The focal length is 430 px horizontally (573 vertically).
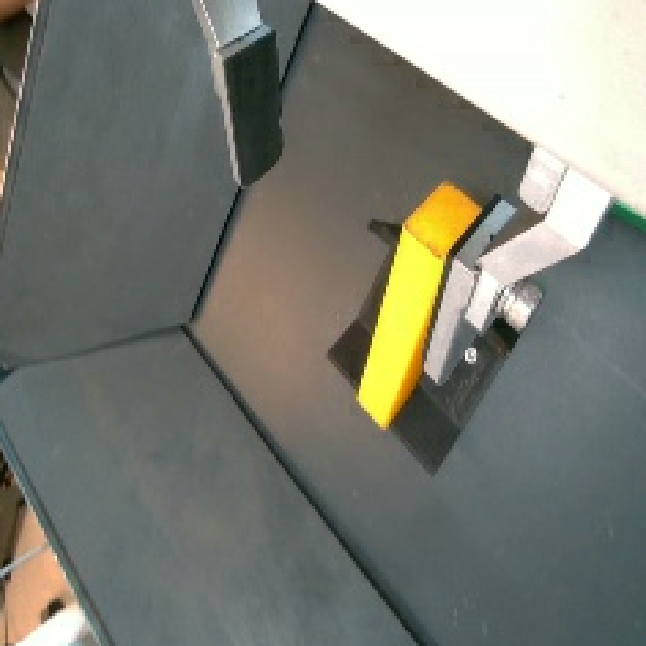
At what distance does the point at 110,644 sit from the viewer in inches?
15.41

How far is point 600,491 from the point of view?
0.32 m

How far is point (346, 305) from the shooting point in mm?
414

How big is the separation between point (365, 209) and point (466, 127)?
3.95 inches

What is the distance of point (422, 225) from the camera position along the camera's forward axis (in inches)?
9.67

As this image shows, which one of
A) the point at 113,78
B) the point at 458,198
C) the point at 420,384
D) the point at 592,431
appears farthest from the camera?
the point at 113,78

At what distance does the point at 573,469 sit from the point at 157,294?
43.2 centimetres

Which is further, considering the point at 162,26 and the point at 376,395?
the point at 162,26

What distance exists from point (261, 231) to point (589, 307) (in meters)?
0.30

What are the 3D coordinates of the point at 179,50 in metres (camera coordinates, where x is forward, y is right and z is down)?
(0.401, -0.135, -0.193)

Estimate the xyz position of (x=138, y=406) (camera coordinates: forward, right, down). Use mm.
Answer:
(480, -209, 71)

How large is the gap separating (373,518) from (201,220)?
0.29m

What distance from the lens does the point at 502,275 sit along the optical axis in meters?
0.10

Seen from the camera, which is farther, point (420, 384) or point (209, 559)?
point (209, 559)

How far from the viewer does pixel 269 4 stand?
1.300 feet

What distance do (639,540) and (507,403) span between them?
0.374ft

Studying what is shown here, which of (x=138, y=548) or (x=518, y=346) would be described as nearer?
(x=518, y=346)

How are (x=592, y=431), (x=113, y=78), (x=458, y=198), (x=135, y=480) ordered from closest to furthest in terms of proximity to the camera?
(x=458, y=198) → (x=592, y=431) → (x=113, y=78) → (x=135, y=480)

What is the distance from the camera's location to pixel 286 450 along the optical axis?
1.512 feet

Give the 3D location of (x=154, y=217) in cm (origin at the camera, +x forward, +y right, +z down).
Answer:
(45.7, -18.1, -8.5)

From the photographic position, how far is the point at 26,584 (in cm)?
187.4

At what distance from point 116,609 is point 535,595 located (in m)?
0.38

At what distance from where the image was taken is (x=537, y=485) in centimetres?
34.2
